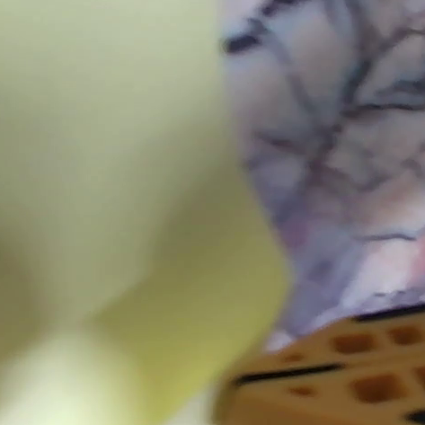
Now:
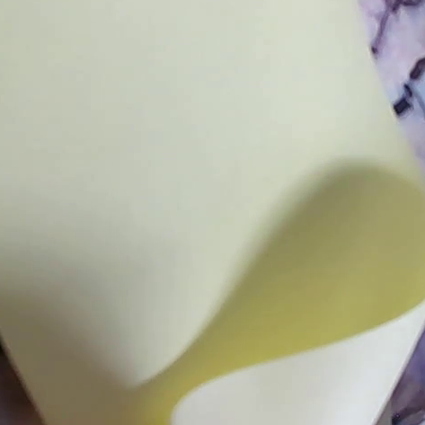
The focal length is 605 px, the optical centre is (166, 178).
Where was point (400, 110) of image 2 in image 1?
[244, 44]
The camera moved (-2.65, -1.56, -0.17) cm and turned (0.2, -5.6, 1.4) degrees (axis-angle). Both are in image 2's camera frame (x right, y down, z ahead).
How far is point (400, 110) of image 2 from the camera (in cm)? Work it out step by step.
Same point in image 1: (244, 44)
Lens distortion: too large to triangulate
Depth ≈ 14.3 cm
